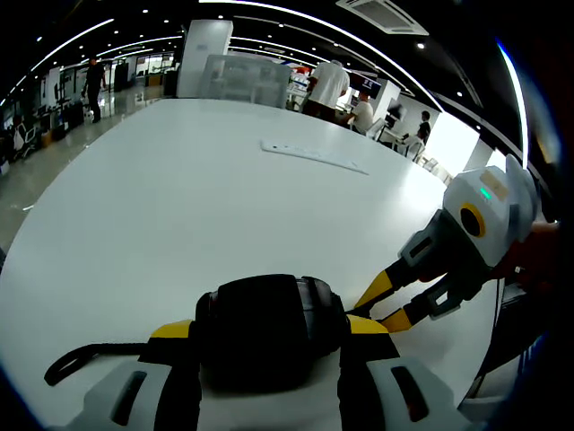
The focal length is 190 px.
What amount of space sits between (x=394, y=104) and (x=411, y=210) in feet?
16.352

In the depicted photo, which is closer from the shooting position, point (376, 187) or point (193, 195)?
point (193, 195)

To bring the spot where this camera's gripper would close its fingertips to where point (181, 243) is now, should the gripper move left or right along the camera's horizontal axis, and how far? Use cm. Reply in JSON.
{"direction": "left", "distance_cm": 9.5}

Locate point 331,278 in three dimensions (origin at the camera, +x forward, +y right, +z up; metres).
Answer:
(0.182, 0.056, -0.052)

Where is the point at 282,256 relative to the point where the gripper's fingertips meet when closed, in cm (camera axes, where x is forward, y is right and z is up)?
(7.3, 0.2, 2.9)

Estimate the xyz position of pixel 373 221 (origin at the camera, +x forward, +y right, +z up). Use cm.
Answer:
(27.4, 15.4, 0.9)

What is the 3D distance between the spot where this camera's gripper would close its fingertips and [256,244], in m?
0.089

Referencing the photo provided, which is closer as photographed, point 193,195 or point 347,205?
point 193,195

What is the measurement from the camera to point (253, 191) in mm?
249

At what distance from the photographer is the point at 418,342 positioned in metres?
0.141

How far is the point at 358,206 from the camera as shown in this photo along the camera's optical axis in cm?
29.2

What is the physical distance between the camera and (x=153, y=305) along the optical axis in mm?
121

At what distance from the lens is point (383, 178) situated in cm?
43.4

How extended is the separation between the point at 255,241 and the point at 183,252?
0.238 ft

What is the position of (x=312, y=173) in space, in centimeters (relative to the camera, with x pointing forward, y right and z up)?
(32.8, 6.5, 9.5)

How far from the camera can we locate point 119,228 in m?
0.156

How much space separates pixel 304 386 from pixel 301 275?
0.104m

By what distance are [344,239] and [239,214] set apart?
13.3 cm

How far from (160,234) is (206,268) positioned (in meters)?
0.063

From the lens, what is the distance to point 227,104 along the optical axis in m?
0.589

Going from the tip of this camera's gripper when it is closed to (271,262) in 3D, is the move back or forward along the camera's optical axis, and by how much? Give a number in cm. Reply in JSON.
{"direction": "forward", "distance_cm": 6.4}

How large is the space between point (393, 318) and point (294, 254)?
0.117 metres

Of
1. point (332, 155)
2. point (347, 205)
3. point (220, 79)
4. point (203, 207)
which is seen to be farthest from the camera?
point (220, 79)

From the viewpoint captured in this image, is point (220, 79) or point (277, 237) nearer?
point (277, 237)

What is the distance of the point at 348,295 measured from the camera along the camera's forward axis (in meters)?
0.172

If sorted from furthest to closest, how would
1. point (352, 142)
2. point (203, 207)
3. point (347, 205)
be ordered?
point (352, 142) > point (347, 205) > point (203, 207)

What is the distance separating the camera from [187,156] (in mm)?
277
